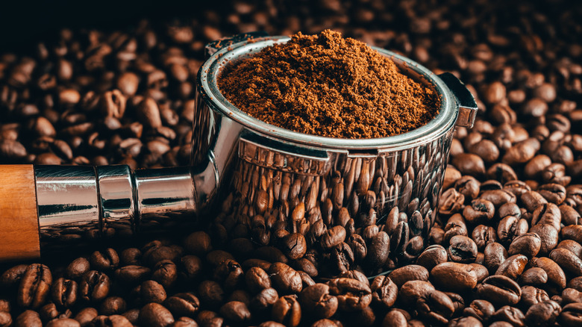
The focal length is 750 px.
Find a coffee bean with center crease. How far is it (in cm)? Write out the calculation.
Pixel: (34, 286)
Edge pixels: (25, 307), (42, 264)
Apparent size = √((42 - 25)² + (307 - 264)²) = 46 px
True size ≈ 1.1 cm
Distance = focal length × true size / apparent size = 750 × 1.1 / 46 = 17.9 cm
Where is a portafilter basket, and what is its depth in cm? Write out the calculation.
Pixel: (324, 173)
Edge pixels: (192, 153), (439, 191)
Apparent size = √((439 - 192)² + (191 - 153)²) = 250 px
True size ≈ 6.4 cm
Distance = focal length × true size / apparent size = 750 × 6.4 / 250 = 19.2 cm
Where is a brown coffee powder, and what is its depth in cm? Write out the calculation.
Pixel: (328, 88)
Edge pixels: (221, 75), (439, 104)
Apparent size = √((439 - 221)² + (104 - 75)²) = 220 px
True size ≈ 5.7 cm
Distance = focal length × true size / apparent size = 750 × 5.7 / 220 = 19.4 cm
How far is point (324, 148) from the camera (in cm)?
18.0
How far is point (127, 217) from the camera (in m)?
0.196
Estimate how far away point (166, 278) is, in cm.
19.0
